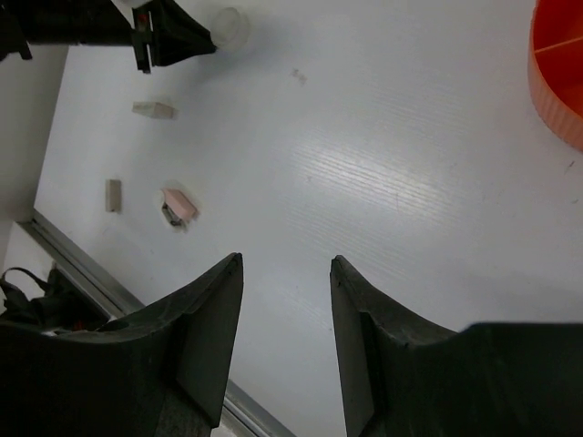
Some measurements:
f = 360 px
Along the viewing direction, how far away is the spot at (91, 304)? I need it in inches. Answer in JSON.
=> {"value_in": 24.1}
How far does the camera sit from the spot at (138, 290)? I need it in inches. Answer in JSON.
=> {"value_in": 22.1}
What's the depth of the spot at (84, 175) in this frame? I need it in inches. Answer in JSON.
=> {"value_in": 25.5}
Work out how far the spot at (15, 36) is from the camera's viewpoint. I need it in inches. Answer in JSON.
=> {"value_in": 13.4}
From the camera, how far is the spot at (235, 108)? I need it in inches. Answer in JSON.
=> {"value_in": 18.3}
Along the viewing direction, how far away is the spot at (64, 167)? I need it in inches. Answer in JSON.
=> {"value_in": 27.0}
